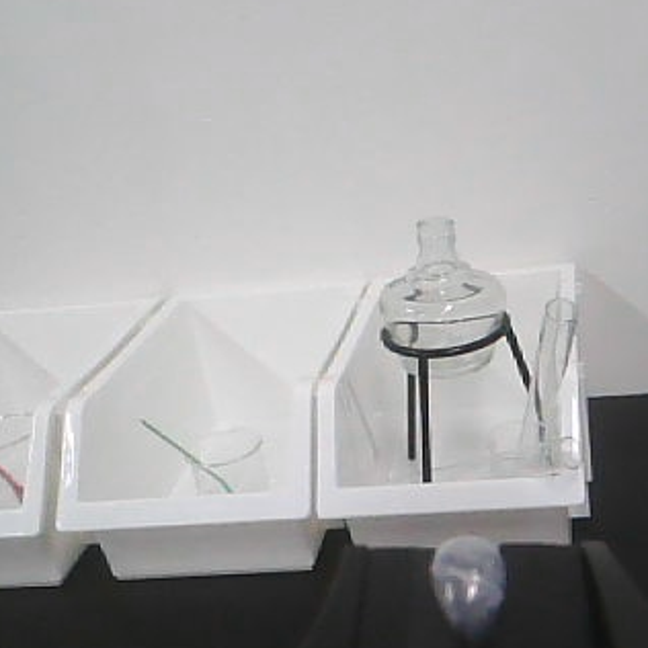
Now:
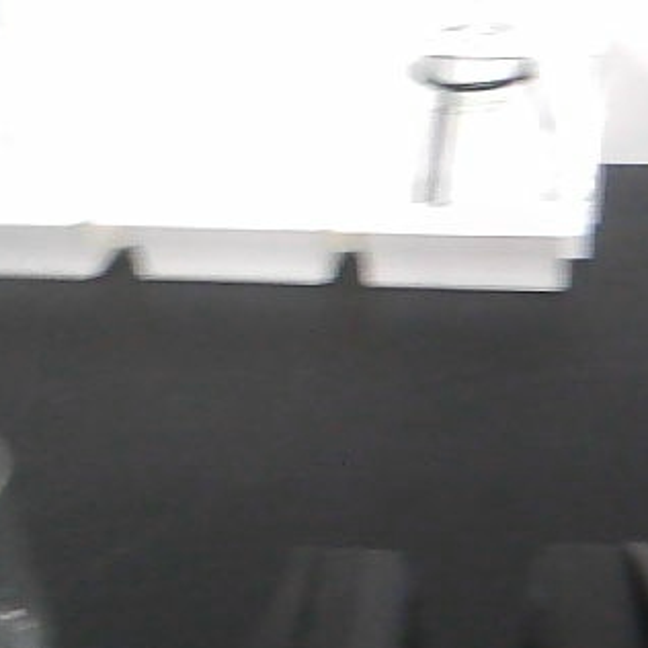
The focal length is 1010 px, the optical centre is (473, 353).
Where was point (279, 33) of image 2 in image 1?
[252, 300]
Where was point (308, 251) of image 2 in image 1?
[287, 538]
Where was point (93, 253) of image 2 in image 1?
[58, 560]
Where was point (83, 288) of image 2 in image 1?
[51, 594]
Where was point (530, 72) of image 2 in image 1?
[506, 328]
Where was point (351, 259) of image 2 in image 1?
[334, 535]
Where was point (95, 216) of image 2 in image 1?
[57, 523]
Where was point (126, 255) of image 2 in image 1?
[95, 553]
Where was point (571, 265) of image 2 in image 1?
[569, 523]
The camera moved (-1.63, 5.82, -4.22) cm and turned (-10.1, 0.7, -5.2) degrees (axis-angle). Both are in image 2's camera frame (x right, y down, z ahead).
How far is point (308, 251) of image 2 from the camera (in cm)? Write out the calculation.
In image 1: (287, 538)
Lens distortion: small
With the camera's turn undone = (287, 538) rotated by (10.1, -0.7, 5.2) degrees = (269, 341)
Disparity in y = 341 − 251 = 90 px
Pixels from centre = 341 − 353 = -12 px
Depth = (focal length × move down − pixels from centre × move ahead) ÷ disparity = (1010 × 5.82 − (-12) × (-4.22)) ÷ 90 = (5878.2 − 50.64) ÷ 90 = 5827.56 ÷ 90 = 64.8 cm
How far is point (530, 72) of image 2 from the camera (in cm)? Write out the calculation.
In image 1: (506, 328)
Lens distortion: small
With the camera's turn undone = (506, 328) rotated by (10.1, -0.7, 5.2) degrees = (505, 150)
Disparity in y = 150 − 72 = 78 px
Pixels from centre = 150 − 353 = -203 px
Depth = (focal length × move down − pixels from centre × move ahead) ÷ disparity = (1010 × 5.82 − (-203) × (-4.22)) ÷ 78 = (5878.2 − 856.66) ÷ 78 = 5021.54 ÷ 78 = 64.4 cm
